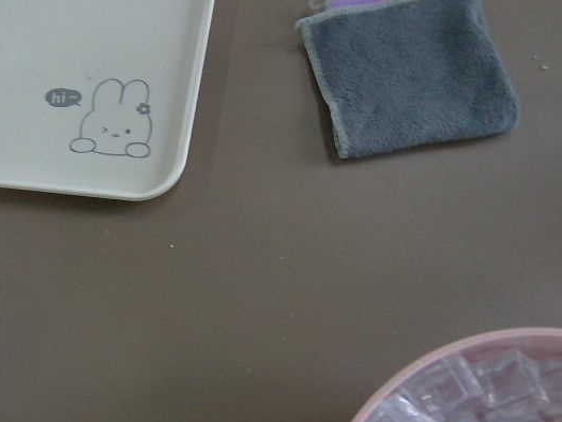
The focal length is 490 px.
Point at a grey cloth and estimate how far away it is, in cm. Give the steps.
Location: (410, 74)
Edge pixels: (319, 87), (498, 57)
Span in pixels = √((498 − 319)² + (87 − 57)²) = 181 px
Actual span ≈ 12.2 cm
Depth = focal length × actual span / span in pixels = 490 × 12.2 / 181 = 33.0 cm
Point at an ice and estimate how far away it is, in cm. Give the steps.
Location: (446, 386)
Edge pixels: (416, 404), (472, 373)
Span in pixels = √((472 − 416)² + (404 − 373)²) = 64 px
Actual span ≈ 3.0 cm
Depth = focal length × actual span / span in pixels = 490 × 3.0 / 64 = 23.0 cm
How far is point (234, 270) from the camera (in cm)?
33.0
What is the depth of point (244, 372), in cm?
31.2
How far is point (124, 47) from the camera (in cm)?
38.0
